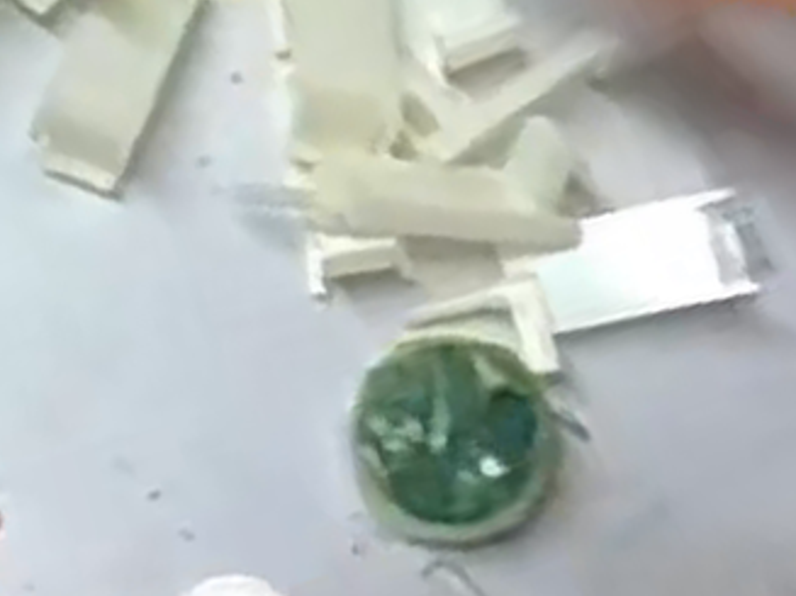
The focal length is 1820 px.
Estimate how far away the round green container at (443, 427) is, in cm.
30.8
